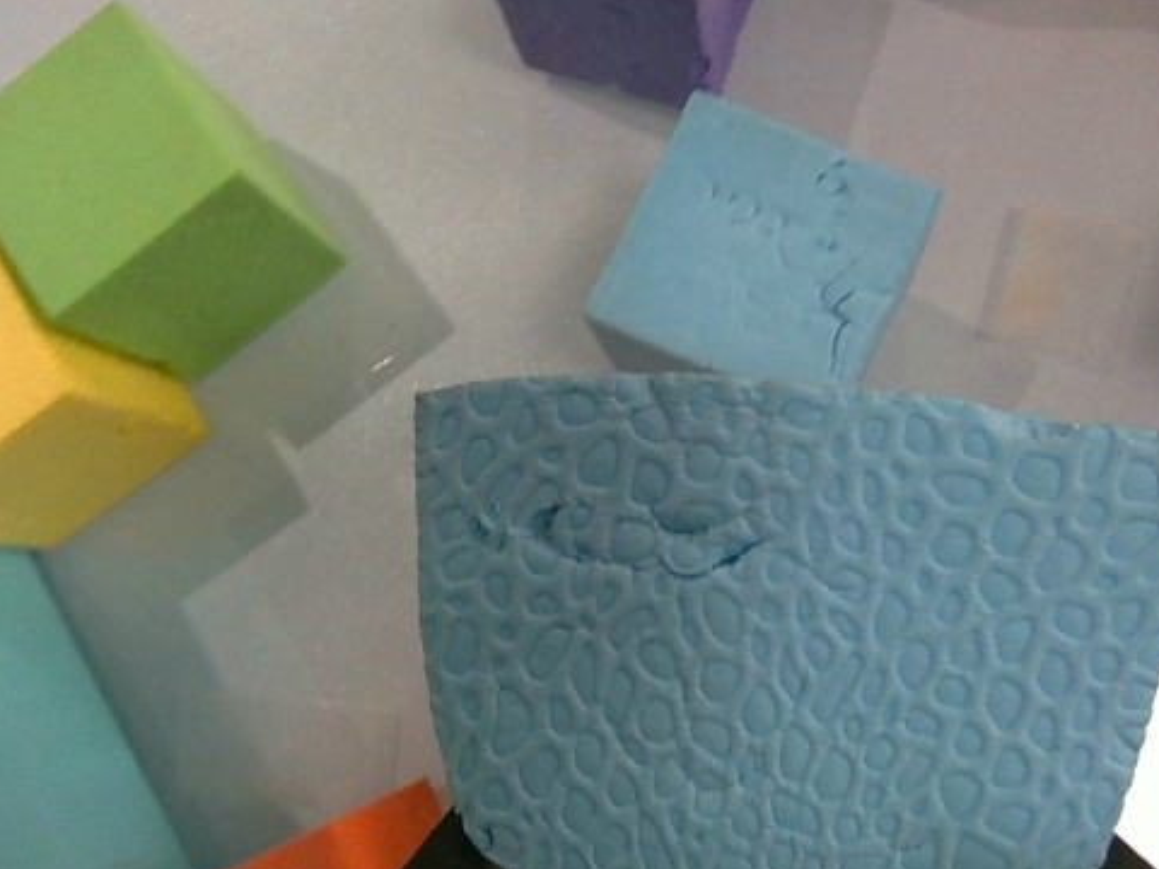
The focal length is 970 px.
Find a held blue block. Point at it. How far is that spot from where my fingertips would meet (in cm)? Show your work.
Where the fingertips would meet: at (738, 753), depth ≈ 10.2 cm
Held blue block: at (814, 727), depth ≈ 7.4 cm
Forward = object depth - fingertip depth = 7.4 - 10.2 = -2.8 cm
Right of the fingertips ≈ 0.3 cm
Down from the fingertips ≈ -0.8 cm
Straight-line distance = √(forward² + right² + down²) = √((-2.8)² + 0.3² + (-0.8)²) = 2.9 cm
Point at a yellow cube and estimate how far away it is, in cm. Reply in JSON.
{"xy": [13, 394], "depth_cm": 23.4}
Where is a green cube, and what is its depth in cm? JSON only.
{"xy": [134, 187], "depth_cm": 23.3}
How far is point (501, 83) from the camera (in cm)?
29.5
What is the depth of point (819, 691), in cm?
7.4
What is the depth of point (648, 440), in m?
0.073
